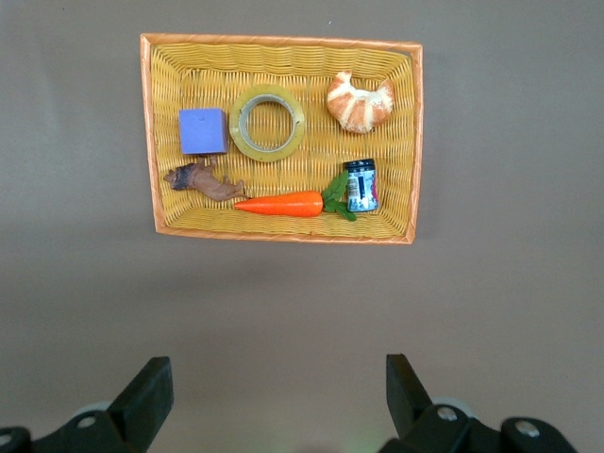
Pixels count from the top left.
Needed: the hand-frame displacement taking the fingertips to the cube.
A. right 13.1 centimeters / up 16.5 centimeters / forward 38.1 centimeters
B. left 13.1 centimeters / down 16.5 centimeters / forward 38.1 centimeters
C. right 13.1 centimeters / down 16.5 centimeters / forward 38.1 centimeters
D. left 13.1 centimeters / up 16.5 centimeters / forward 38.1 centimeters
D.

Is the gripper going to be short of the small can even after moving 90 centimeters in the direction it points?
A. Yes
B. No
B.

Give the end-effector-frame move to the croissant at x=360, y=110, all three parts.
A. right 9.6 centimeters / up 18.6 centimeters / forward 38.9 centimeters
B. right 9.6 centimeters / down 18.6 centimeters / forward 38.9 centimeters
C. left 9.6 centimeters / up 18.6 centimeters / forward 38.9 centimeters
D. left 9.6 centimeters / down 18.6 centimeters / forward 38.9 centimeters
A.

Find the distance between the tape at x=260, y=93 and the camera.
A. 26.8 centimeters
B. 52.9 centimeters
B.

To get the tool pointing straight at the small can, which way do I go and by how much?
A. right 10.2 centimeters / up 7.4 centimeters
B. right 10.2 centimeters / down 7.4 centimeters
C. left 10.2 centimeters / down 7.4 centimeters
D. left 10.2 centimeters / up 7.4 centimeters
A.

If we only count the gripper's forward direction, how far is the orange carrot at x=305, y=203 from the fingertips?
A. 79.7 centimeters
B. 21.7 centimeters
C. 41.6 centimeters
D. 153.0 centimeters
C.

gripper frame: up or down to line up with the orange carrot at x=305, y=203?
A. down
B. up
B.

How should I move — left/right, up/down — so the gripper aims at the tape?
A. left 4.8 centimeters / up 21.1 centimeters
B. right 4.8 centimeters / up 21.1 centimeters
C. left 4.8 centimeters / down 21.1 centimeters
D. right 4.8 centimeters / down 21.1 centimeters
A.

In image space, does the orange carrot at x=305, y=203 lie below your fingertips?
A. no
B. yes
A.

